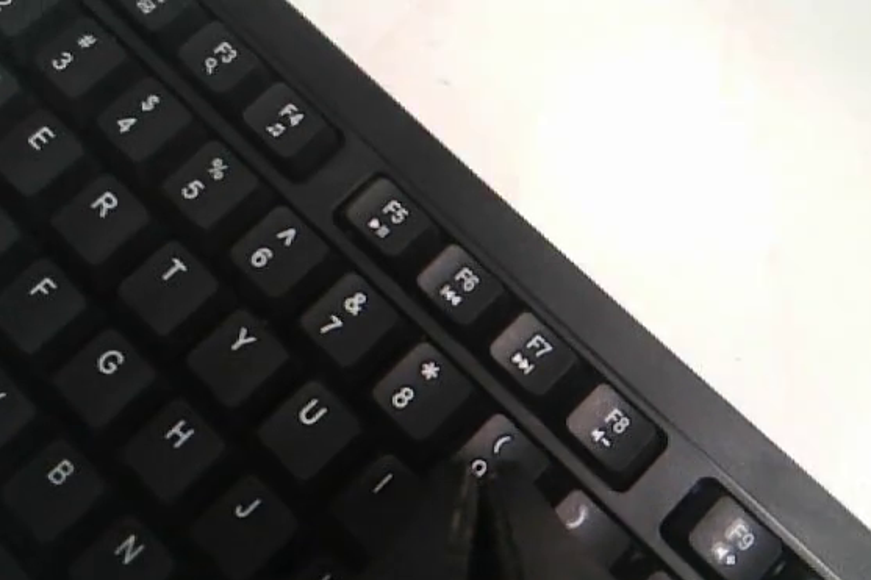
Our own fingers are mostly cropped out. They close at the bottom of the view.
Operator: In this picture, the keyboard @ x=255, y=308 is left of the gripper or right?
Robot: left
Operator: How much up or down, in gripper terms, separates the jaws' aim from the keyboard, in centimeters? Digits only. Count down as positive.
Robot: -2.9
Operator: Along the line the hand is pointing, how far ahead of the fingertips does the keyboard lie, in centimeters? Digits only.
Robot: 3.8
